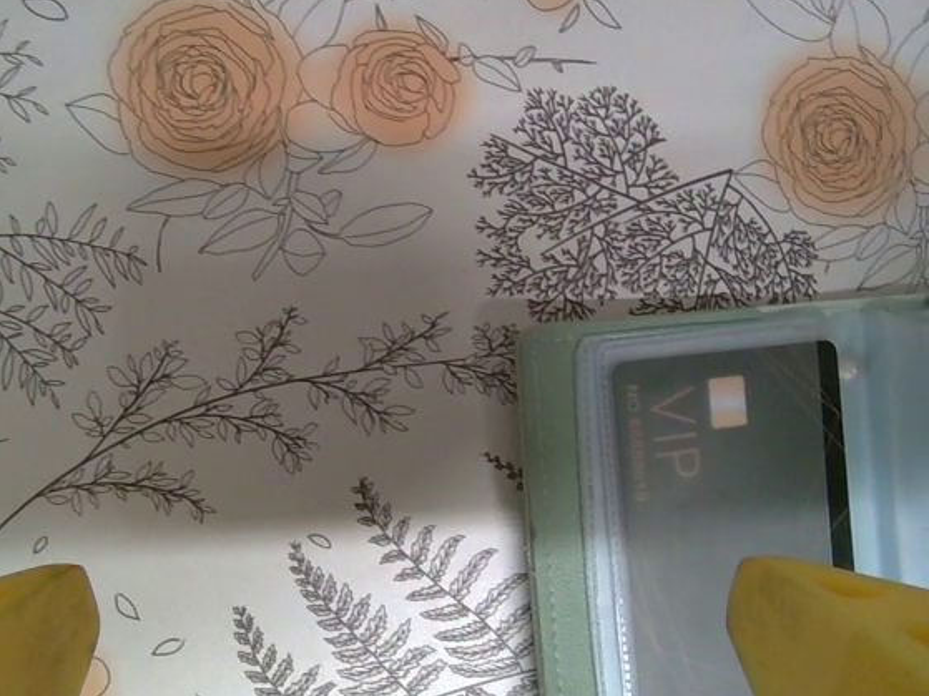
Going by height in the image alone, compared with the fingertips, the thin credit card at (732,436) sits higher.
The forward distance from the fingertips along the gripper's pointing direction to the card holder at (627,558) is 3.8 cm.
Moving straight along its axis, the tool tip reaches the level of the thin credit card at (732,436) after 5.0 cm.
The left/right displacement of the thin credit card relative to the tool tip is 7.0 cm right.
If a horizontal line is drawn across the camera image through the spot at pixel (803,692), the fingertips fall above it.
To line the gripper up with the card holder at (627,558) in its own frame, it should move 4.7 cm right and 3.1 cm down.
